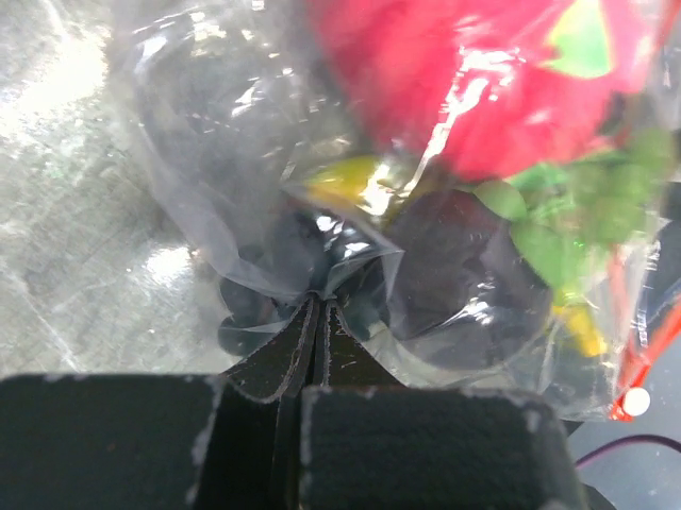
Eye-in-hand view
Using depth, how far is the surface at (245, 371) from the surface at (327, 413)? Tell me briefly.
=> Around 0.054 meters, point to point.
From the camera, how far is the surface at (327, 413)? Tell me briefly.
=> It's 0.032 meters away.
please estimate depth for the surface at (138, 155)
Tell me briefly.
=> Approximately 0.172 meters.
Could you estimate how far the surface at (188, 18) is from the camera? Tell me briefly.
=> Its depth is about 0.161 meters.
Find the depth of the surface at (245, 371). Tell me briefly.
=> Approximately 0.082 meters.
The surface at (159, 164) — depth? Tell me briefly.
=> It's roughly 0.176 meters from the lens.
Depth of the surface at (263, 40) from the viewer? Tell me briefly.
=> It's about 0.172 meters away.
